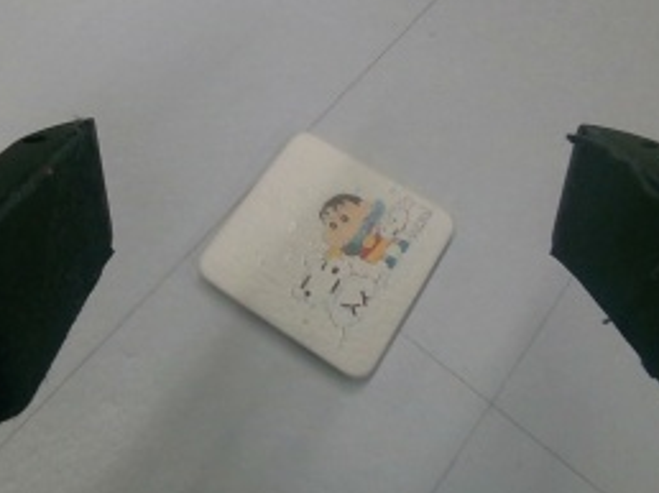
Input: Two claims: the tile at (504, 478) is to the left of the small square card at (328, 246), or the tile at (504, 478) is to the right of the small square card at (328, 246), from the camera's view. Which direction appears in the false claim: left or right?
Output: Left.
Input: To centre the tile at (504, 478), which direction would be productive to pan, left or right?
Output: Right.
